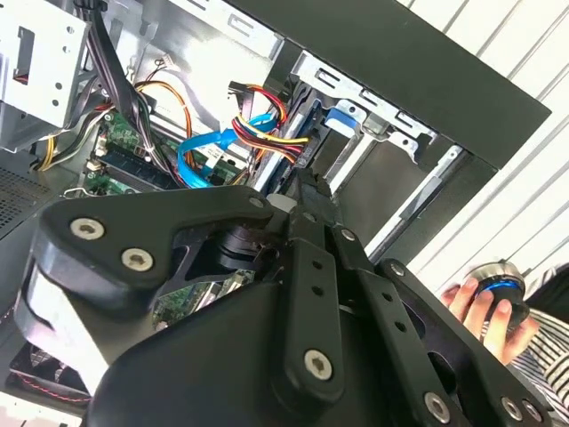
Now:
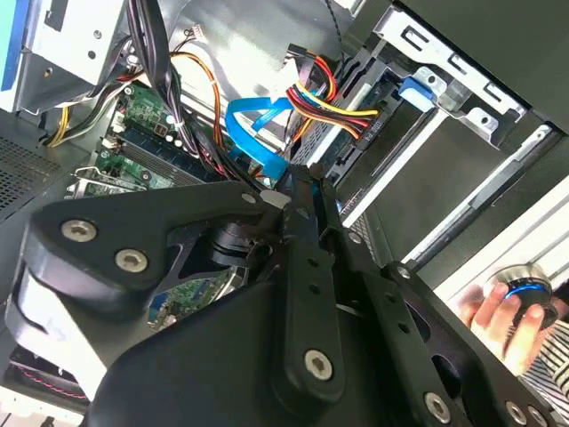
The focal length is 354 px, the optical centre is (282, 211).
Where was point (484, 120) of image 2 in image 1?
[405, 142]
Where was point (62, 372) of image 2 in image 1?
[59, 377]
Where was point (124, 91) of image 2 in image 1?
[104, 118]
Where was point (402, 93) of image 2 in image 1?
[327, 123]
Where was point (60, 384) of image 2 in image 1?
[57, 389]
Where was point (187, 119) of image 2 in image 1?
[157, 144]
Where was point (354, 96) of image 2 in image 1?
[290, 125]
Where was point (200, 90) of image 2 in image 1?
[174, 113]
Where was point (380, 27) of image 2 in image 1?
[297, 69]
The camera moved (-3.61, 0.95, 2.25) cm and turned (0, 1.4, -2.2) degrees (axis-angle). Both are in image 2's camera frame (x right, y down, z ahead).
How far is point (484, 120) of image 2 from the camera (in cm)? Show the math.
Match in image 1: (405, 142)
Lens distortion: small
With the camera's turn undone = (405, 142) rotated by (0, -1.4, 2.2) degrees = (398, 147)
Shift in x = 398 − 484 = -86 px
Pixels from centre = 398 − 282 = 116 px
Depth = (focal length × move right − pixels from centre × move ahead) ÷ shift = (354 × (-3.61) − 116 × 2.25) ÷ (-86) = (-1277.94 − 261) ÷ (-86) = -1538.94 ÷ (-86) = 17.9 cm
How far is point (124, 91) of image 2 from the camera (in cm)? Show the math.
Match in image 1: (104, 118)
Lens distortion: small
With the camera's turn undone = (104, 118) rotated by (0, -1.4, 2.2) degrees = (97, 110)
Shift in x = 97 − 124 = -27 px
Pixels from centre = 97 − 282 = -185 px
Depth = (focal length × move right − pixels from centre × move ahead) ÷ shift = (354 × (-3.61) − (-185) × 2.25) ÷ (-27) = (-1277.94 − (-416.25)) ÷ (-27) = -861.69 ÷ (-27) = 31.9 cm
